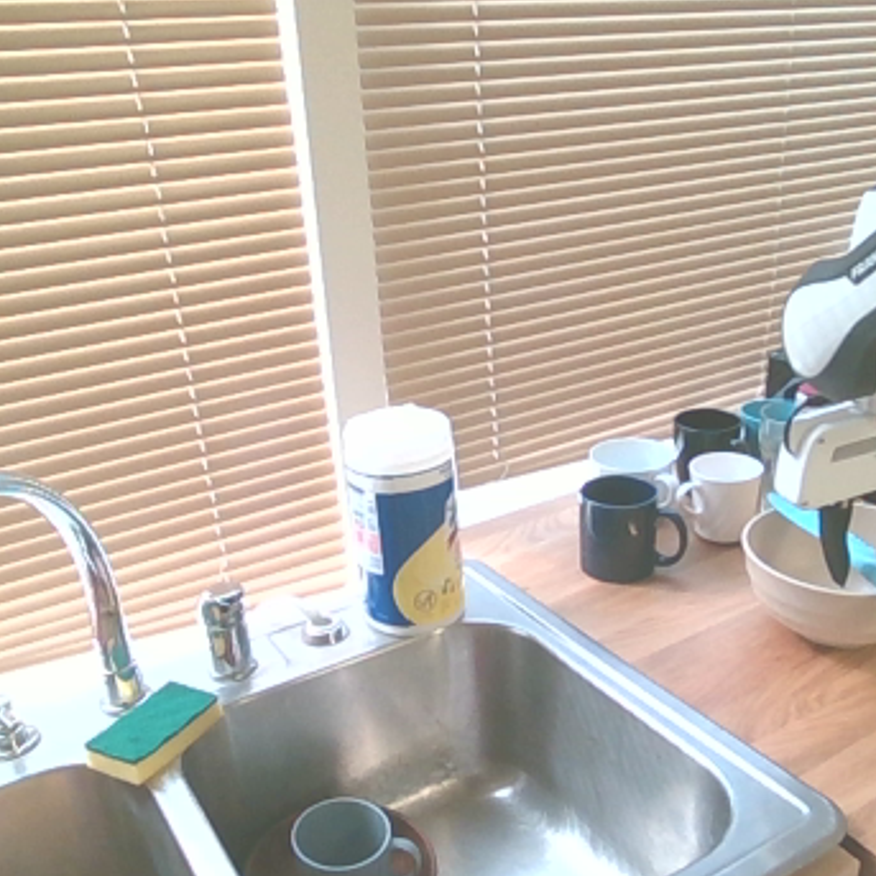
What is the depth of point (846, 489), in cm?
84.2
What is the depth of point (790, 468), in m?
0.826
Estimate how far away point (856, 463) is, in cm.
83.5
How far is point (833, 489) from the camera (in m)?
0.836
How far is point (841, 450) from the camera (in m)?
0.826
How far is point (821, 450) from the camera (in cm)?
81.4
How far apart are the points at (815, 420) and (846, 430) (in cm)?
2.5
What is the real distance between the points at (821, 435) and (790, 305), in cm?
14.4
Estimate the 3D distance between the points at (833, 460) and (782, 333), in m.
0.161
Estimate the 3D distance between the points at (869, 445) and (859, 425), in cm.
2.7
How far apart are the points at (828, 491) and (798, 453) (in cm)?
4.8
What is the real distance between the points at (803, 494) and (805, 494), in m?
0.003
